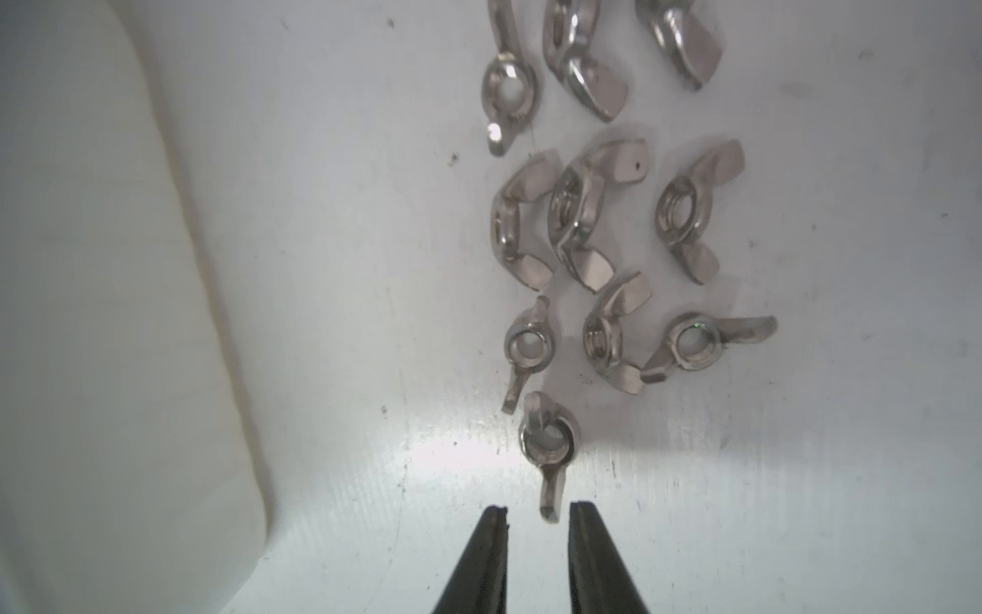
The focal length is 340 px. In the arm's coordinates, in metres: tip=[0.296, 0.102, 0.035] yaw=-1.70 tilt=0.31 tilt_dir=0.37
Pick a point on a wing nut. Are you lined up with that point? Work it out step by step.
Wing nut: pixel (548, 443)
Going straight down, the gripper lands at: (526, 464)
Gap right in the image ≈ 0.007 m
Gap up in the image ≈ 0.008 m
Image right, in the arm's axes = (cos(yaw), sin(yaw)) = (cos(-1.70), sin(-1.70)) = (-0.129, -0.992)
Image up, in the arm's axes = (-sin(yaw), cos(yaw)) = (0.992, -0.129)
Move = gap right × image right + gap up × image up = 0.007 × (-0.129, -0.992) + 0.008 × (0.992, -0.129) = (0.007, -0.008) m
Goal = tip + move = (0.296, 0.102) + (0.007, -0.008) = (0.303, 0.094) m
Distance to move = √(0.007² + (-0.008)²) = 0.011 m
Lined up (within 0.02 m)? 0.011 < 0.02, so yes
